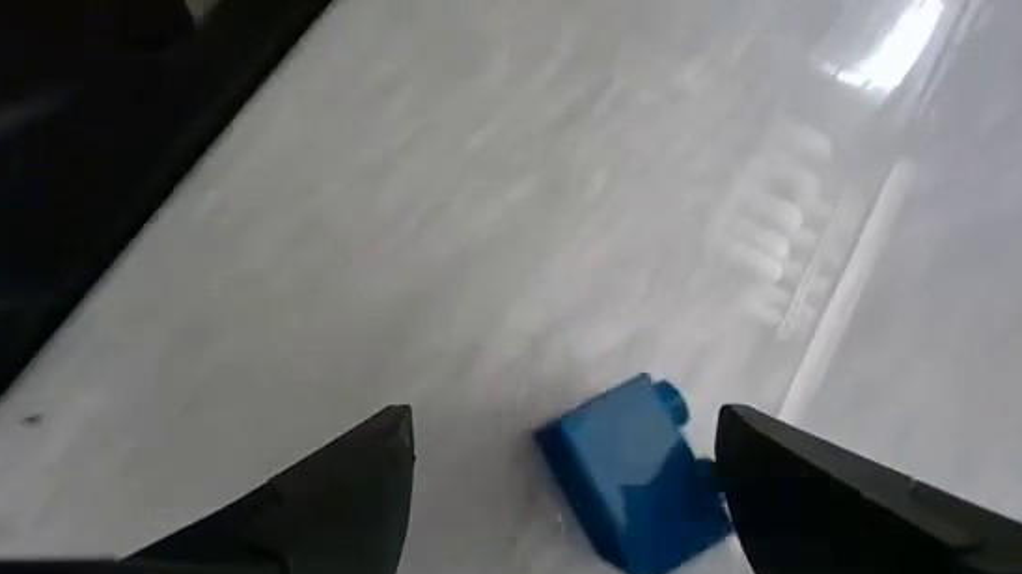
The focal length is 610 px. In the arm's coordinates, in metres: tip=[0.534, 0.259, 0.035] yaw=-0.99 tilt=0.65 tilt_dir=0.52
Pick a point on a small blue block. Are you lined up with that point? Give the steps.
Small blue block: pixel (640, 489)
Spot straight below the gripper: (560, 441)
Error right in the image ≈ 0.012 m
Error up in the image ≈ -0.009 m
Image right, in the arm's axes = (cos(yaw), sin(yaw)) = (cos(-0.99), sin(-0.99)) = (0.549, -0.836)
Image up, in the arm's axes = (-sin(yaw), cos(yaw)) = (0.836, 0.549)
Move = error right * image right + error up * image up = 0.012 * (0.549, -0.836) + (-0.009) * (0.836, 0.549) = (-0.001, -0.015) m
Target = tip + move = (0.534, 0.259) + (-0.001, -0.015) = (0.533, 0.244) m
Distance to move = sqrt((-0.001)^2 + (-0.015)^2) = 0.015 m
Lined up (within 0.02 m)? 0.015 < 0.02, so yes
